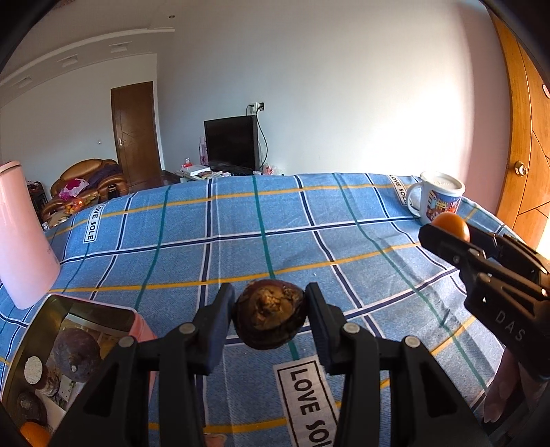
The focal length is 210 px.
Taking depth into account, the pink metal tray located at x=141, y=328 and the blue checked cloth located at x=241, y=248 are eighteen centimetres apart.
Taking depth into account, the dark brown mangosteen located at x=271, y=315 and the surface at x=377, y=265 are twenty centimetres apart.
The surface at x=377, y=265 has a depth from the camera of twenty-four centimetres.
Checking the pink metal tray located at x=141, y=328 against the surface at x=437, y=179, the one with less depth is the pink metal tray located at x=141, y=328.
